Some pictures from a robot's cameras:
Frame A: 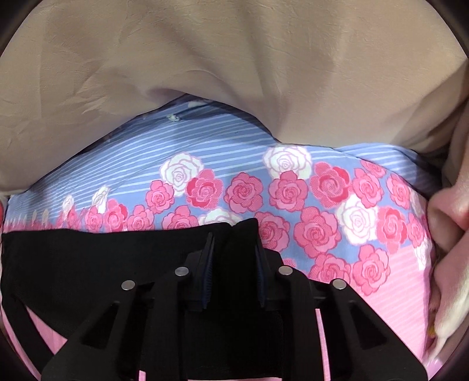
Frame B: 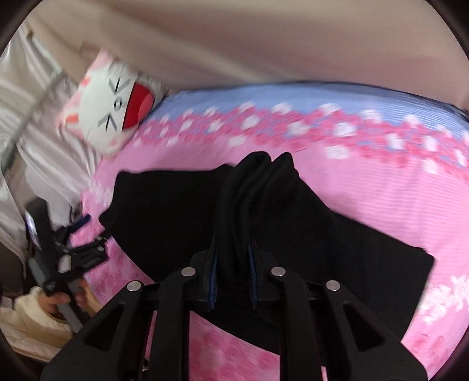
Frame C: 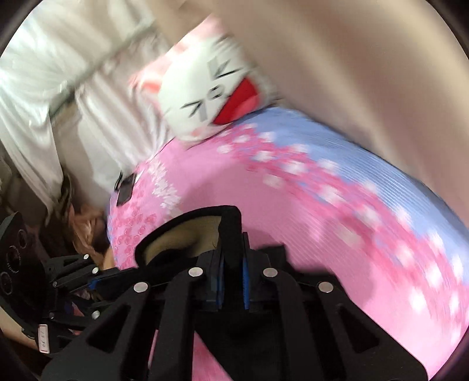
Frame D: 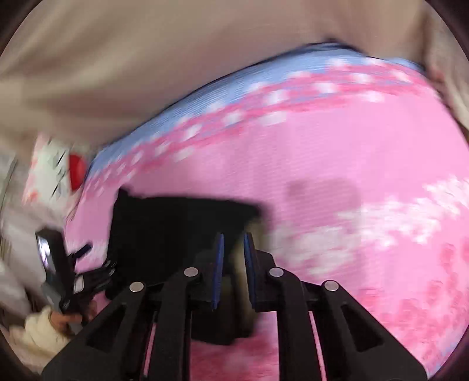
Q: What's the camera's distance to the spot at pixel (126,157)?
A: 45 centimetres
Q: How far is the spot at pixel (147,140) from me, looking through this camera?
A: 43 centimetres
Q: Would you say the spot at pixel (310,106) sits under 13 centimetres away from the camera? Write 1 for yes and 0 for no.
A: 0
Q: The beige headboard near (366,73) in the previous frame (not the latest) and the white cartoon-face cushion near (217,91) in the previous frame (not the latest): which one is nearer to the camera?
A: The beige headboard
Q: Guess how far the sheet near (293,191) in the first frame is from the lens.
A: 21 centimetres
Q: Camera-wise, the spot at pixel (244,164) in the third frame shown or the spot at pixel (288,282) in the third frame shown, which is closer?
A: The spot at pixel (288,282) in the third frame shown
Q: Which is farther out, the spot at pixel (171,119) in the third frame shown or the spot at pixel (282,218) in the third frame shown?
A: The spot at pixel (171,119) in the third frame shown
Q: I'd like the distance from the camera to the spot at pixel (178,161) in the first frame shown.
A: 25 centimetres
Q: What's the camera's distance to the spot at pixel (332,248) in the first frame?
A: 18 centimetres
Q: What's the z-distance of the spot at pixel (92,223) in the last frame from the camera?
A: 42 centimetres
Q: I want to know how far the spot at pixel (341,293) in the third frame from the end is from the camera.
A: 6 centimetres
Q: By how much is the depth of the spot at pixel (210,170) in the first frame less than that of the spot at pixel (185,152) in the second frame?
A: 15 centimetres
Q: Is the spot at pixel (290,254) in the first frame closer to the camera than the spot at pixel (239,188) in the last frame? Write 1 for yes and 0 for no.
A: 1
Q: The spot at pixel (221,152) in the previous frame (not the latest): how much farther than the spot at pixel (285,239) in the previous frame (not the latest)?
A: 21 centimetres
